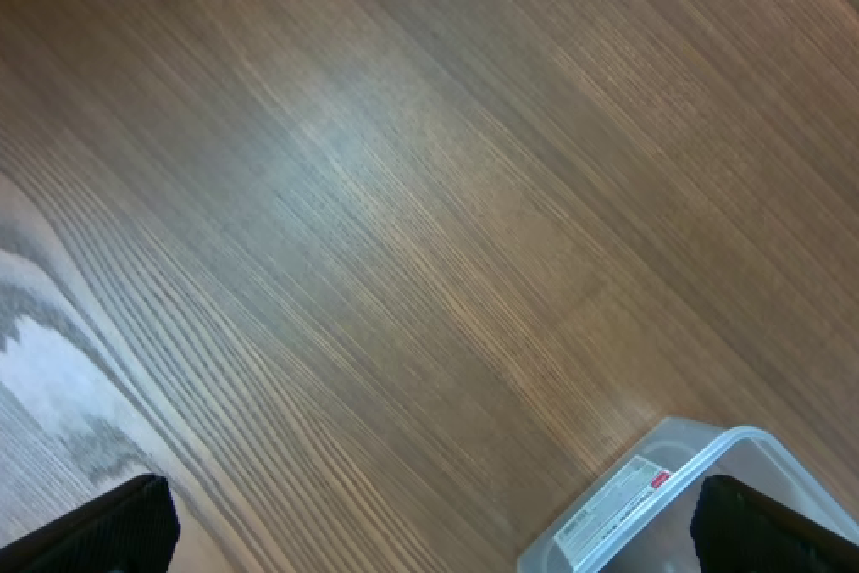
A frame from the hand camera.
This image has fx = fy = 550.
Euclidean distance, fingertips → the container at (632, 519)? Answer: Approx. 24.9 cm
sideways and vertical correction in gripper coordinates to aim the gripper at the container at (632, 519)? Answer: Right 10.7 cm; down 16.8 cm
